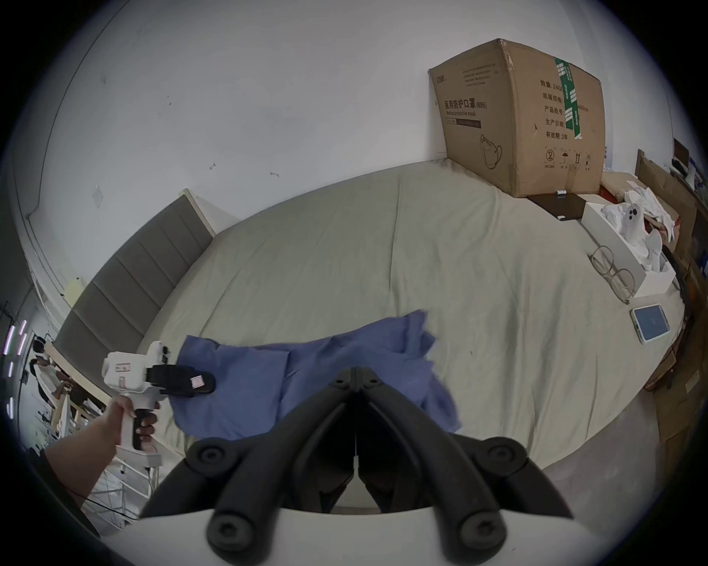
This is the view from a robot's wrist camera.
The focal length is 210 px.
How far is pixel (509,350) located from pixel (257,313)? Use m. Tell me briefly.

About 0.480 metres.

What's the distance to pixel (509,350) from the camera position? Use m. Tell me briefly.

About 0.227 metres from the camera.

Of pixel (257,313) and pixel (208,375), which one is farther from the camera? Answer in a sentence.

Pixel (257,313), it's more distant.

